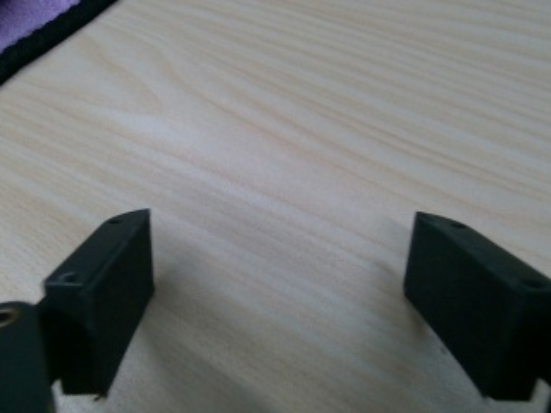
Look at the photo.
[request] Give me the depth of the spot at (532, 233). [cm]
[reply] 12.1 cm
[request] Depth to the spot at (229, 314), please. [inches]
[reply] 4.0 in
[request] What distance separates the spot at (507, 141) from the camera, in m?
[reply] 0.139 m
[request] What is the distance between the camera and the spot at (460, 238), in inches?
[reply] 3.0 in
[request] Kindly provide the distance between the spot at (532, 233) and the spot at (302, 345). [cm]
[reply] 8.0 cm
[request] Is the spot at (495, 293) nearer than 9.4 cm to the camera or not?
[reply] Yes
